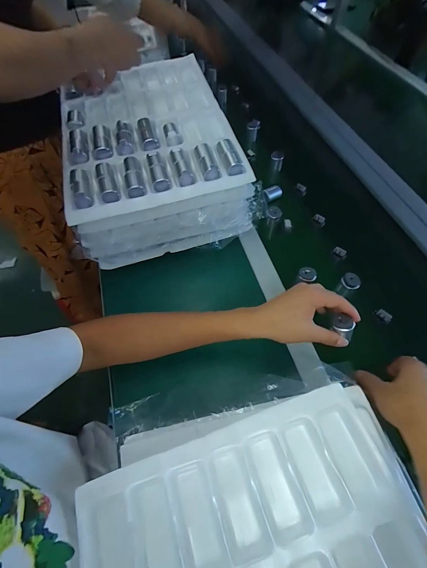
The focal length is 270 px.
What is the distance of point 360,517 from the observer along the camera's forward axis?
25.9 centimetres

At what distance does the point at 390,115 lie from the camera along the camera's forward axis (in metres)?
1.23

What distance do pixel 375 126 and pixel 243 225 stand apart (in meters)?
1.21

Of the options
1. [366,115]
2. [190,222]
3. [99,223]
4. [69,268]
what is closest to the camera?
[99,223]

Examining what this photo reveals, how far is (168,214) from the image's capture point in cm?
47.5

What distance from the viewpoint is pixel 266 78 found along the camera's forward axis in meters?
1.04

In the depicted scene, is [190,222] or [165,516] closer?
[165,516]

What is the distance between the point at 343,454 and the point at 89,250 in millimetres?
489

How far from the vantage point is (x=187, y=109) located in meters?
0.58

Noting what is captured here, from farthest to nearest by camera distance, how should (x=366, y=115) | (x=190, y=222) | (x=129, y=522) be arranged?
(x=366, y=115)
(x=190, y=222)
(x=129, y=522)

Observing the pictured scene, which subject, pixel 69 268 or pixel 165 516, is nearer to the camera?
pixel 165 516

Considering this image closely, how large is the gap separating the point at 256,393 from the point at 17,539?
0.29m

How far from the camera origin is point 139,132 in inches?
22.25

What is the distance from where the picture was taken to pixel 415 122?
1.20m

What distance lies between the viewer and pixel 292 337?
1.207ft

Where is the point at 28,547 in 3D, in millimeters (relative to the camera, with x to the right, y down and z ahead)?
(-158, 226, 225)

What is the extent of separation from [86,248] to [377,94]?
1.39 m

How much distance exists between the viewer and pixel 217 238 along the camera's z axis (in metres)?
0.56

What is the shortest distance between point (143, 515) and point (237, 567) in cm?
10.3

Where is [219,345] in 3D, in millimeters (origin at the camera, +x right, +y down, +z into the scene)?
(10, 108, 471)

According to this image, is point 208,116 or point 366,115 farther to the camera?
point 366,115

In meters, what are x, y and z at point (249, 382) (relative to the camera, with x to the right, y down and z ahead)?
(0.054, 0.150, 0.404)

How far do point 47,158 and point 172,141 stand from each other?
0.25 meters
